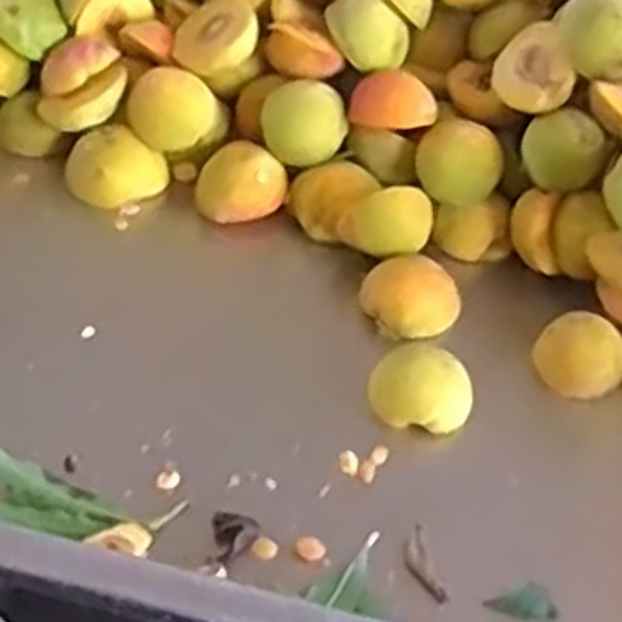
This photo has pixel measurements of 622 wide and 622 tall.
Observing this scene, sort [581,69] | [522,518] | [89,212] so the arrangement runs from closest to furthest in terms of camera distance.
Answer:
[522,518], [581,69], [89,212]

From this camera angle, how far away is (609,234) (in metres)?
0.648

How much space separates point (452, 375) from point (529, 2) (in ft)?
0.919

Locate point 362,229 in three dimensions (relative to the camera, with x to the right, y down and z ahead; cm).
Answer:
(3.2, -5.2, 66.6)

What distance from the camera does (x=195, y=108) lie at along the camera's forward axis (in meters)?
0.699

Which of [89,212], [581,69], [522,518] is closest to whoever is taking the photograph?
[522,518]

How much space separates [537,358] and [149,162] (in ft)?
0.949

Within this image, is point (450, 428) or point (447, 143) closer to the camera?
point (450, 428)

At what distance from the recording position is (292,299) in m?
0.678

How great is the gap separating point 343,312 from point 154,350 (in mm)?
123

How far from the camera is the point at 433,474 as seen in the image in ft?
1.910

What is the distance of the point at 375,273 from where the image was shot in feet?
2.169

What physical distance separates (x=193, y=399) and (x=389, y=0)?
12.10 inches

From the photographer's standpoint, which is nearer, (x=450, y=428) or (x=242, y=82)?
(x=450, y=428)

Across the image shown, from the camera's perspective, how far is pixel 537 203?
67.3cm

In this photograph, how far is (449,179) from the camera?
691 millimetres

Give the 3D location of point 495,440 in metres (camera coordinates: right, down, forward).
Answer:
(0.106, 0.074, 0.609)

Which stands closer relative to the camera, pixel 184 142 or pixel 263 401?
pixel 263 401

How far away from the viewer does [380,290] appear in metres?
0.649

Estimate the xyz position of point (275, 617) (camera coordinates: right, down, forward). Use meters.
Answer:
(-0.015, 0.130, 0.455)

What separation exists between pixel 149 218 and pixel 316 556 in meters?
0.277

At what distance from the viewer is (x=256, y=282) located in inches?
26.99

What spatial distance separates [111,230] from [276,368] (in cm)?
15.8
